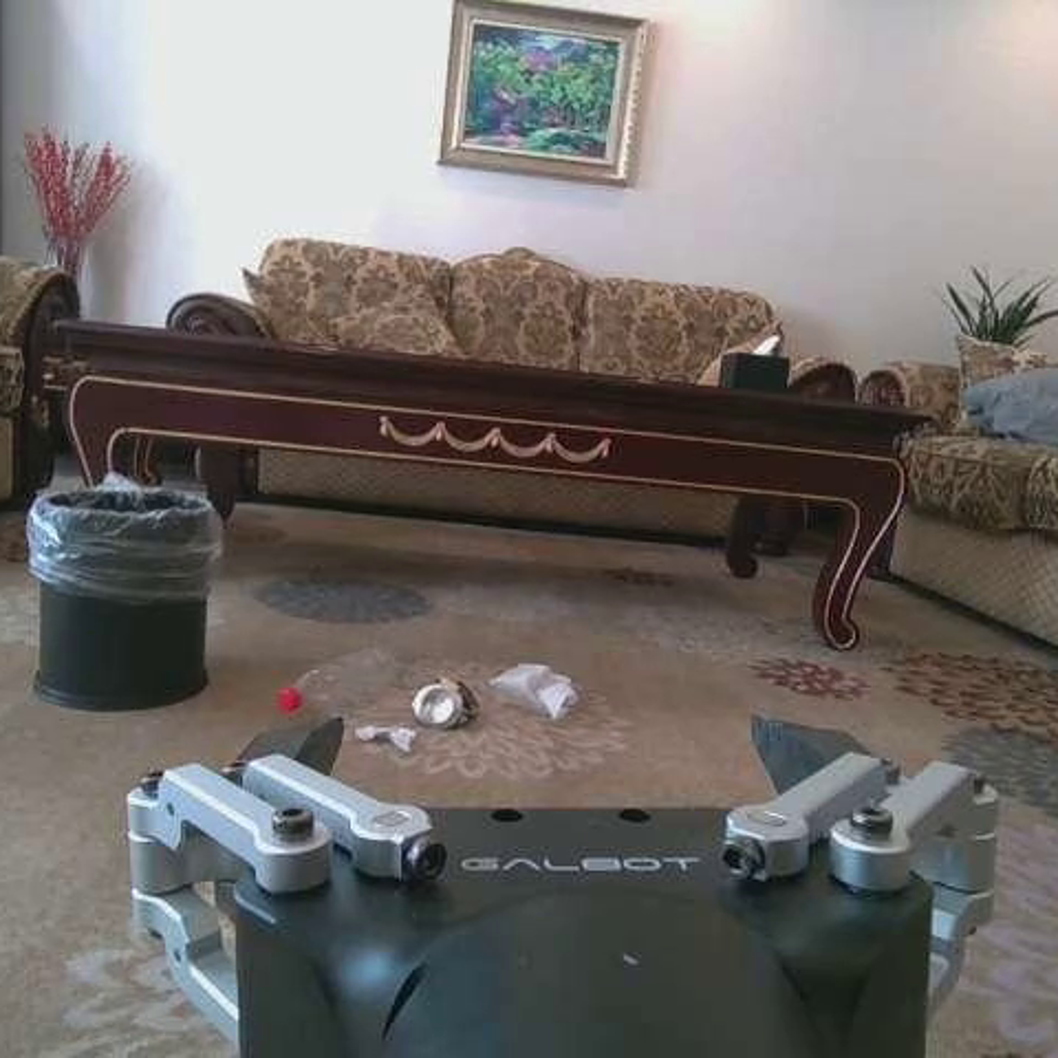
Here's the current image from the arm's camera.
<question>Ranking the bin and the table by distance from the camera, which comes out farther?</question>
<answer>The table</answer>
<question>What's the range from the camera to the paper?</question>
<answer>128 centimetres</answer>
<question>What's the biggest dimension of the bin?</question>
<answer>32 centimetres</answer>
